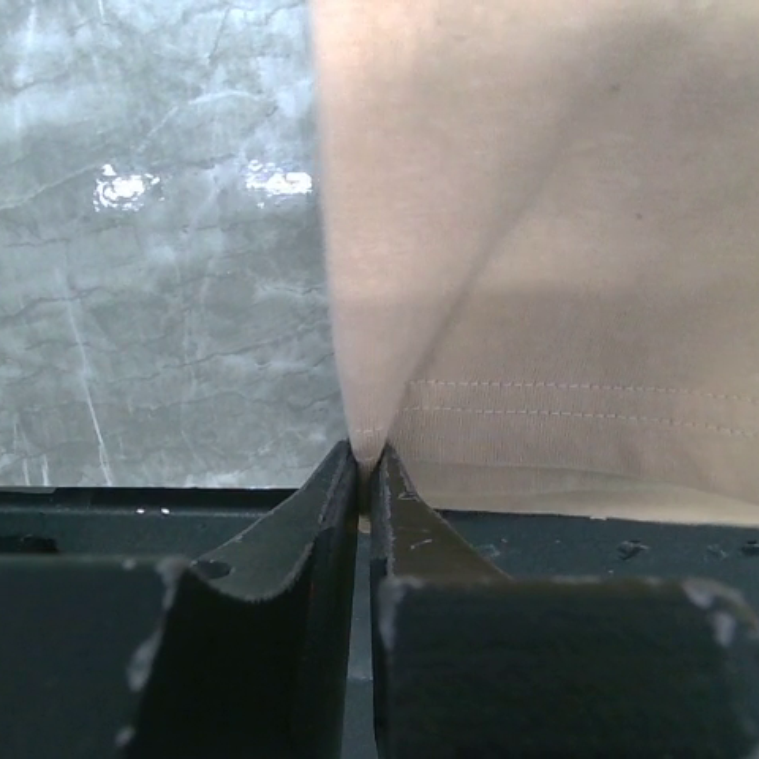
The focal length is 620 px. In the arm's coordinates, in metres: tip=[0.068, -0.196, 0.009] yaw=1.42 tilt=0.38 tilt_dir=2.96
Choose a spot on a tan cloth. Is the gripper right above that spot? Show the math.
Tan cloth: at (612, 214)
Going straight down, the gripper lands at: (367, 448)
Gap right in the image ~ 0.049 m
Gap up in the image ~ 0.058 m
Image right, in the arm's axes = (cos(yaw), sin(yaw)) = (cos(1.42), sin(1.42)) = (0.150, 0.989)
Image up, in the arm's axes = (-sin(yaw), cos(yaw)) = (-0.989, 0.150)
Move = gap right * image right + gap up * image up = 0.049 * (0.150, 0.989) + 0.058 * (-0.989, 0.150) = (-0.050, 0.057) m
Target = tip + move = (0.068, -0.196) + (-0.050, 0.057) = (0.018, -0.139) m
Distance to move = sqrt((-0.050)**2 + 0.057**2) = 0.076 m
Lined up (within 0.02 m)? 0.076 >= 0.02, so no
